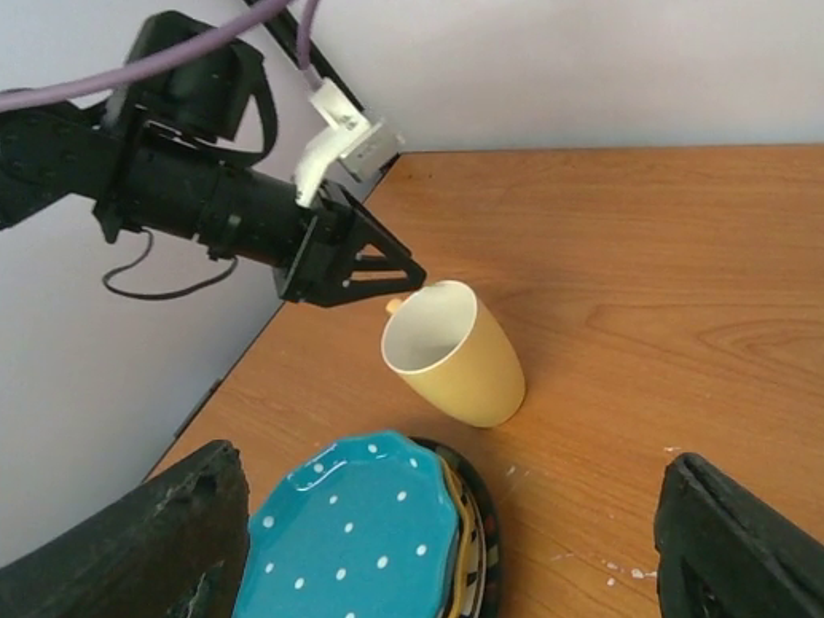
I need the approach-axis distance from the fingertips to the teal plate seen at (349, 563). (in cm) Tell me briefly.
Answer: The teal plate is 19.9 centimetres ahead.
Please state the horizontal and vertical adjustment that aligns the gripper's axis with the teal plate. (in cm) Tell me briefly.
Answer: Shift it 6.9 centimetres left and 29.5 centimetres down.
If I wanted my jaws lined up with the yellow mug, how far would I slide sideways? (in cm) Tell me briefly.
Answer: Roughly 0.8 centimetres right.
Along the gripper's forward direction, how far do the fingertips have left to the yellow mug? (in cm) Tell me briefly.
Answer: The yellow mug is 27.4 centimetres ahead.
